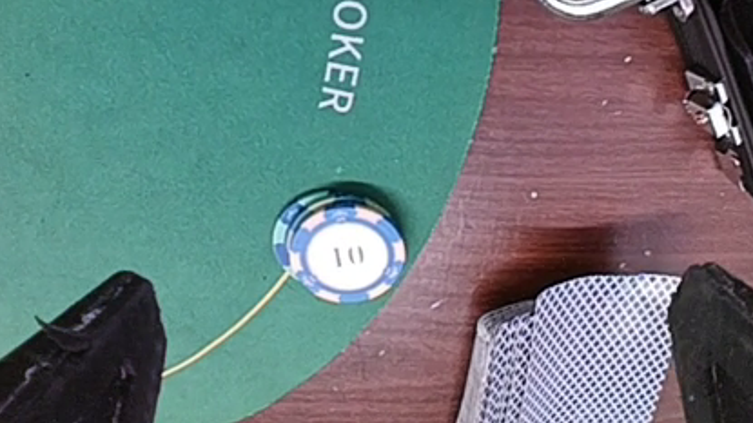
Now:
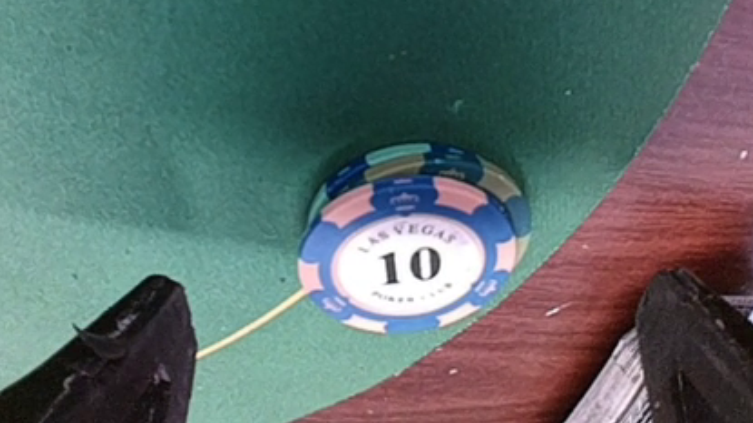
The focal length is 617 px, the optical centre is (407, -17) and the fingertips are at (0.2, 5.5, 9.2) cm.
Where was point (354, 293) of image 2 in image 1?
[319, 273]
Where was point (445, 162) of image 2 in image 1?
[347, 198]
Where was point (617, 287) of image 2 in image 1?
[474, 288]
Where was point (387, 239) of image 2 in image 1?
[334, 238]
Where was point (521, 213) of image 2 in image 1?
[400, 226]
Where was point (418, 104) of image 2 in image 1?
[319, 170]
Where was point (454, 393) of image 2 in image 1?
[387, 372]
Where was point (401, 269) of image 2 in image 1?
[344, 258]
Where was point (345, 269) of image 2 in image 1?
[313, 257]
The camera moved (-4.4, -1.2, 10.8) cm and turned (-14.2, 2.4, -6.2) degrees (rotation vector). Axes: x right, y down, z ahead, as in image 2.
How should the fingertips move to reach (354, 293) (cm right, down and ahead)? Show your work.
In image 1: (319, 273)
Lens distortion: large, but it has little effect on this depth
With the camera's turn undone = (319, 273) rotated by (14.2, -2.4, 6.2) degrees = (279, 93)
Shift in y = 93 − 293 = -200 px
Pixels from centre = 93 − (-17) = 110 px
Depth = (focal length × move down − pixels from centre × move ahead) / shift = (617 × (-1.2) − 110 × 10.8) / (-200) = (-740.4 − 1188) / (-200) = -1928.4 / (-200) = 9.6 cm
Right of the camera ≈ -0.9 cm
Down from the camera ≈ 5.3 cm
From the fingertips = (right, down, depth) − fingertips = (-0.9, 5.3, 9.6) − (0.2, 5.5, 9.2) = (-1.1, -0.2, 0.4) cm
Between the fingers? yes
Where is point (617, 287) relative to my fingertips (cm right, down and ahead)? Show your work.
In image 1: (474, 288)
Lens distortion: too large to triangulate
Depth ≈ 13.1 cm
Right of the camera ≈ 5.1 cm
Down from the camera ≈ 7.4 cm
From the fingertips = (right, down, depth) − fingertips = (5.1, 7.4, 13.1) − (0.2, 5.5, 9.2) = (4.9, 1.9, 3.9) cm
Between the fingers? no
